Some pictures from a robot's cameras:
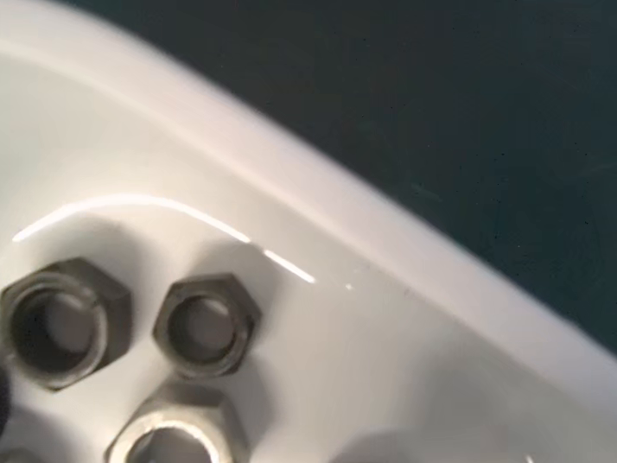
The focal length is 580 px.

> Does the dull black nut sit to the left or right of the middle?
left
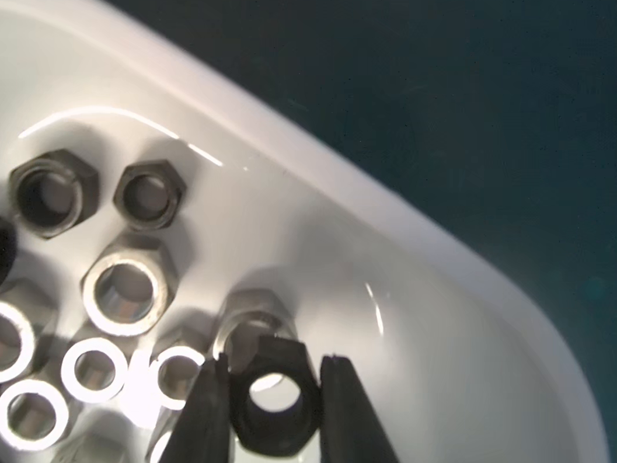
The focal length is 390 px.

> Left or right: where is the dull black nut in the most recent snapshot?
left
